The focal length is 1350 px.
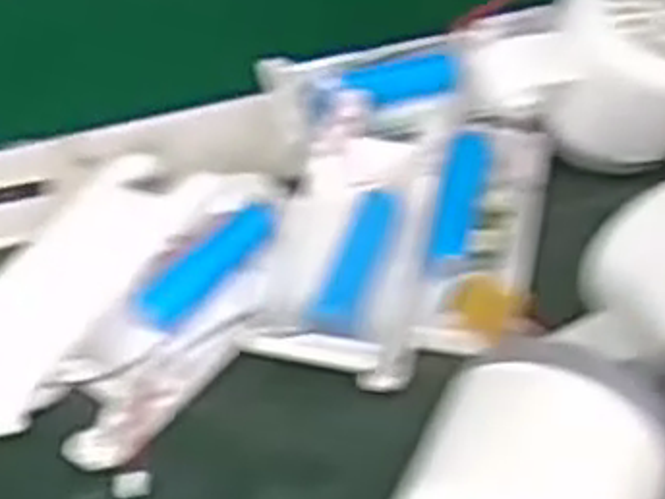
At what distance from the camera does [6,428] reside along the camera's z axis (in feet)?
1.241

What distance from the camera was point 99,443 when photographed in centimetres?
37.5

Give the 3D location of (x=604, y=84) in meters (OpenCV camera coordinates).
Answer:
(0.085, -0.052, 0.419)

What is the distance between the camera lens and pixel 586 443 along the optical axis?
1.071ft

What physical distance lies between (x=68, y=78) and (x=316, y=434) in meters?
0.597

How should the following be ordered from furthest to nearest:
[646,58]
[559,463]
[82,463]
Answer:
[646,58] → [82,463] → [559,463]

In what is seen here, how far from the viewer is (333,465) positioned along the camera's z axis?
37.9 cm

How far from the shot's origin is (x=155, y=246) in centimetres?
40.7

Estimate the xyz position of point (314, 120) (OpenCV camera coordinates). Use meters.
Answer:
(-0.006, -0.042, 0.439)

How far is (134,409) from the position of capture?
1.261ft

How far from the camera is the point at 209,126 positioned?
0.454 m

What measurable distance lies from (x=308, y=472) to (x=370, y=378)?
31 millimetres

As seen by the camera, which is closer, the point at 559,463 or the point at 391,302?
the point at 559,463

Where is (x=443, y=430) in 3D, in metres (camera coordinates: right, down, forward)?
(0.028, 0.045, 0.336)

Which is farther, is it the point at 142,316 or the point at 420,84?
the point at 420,84

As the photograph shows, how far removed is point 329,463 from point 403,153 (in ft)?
0.350

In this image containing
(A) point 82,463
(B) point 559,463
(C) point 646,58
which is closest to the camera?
(B) point 559,463

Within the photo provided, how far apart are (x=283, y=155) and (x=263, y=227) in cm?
3.3

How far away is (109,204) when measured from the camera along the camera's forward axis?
420 mm

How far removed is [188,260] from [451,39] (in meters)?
0.124

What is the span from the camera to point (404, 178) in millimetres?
425

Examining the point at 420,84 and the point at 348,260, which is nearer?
the point at 348,260

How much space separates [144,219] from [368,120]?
82mm
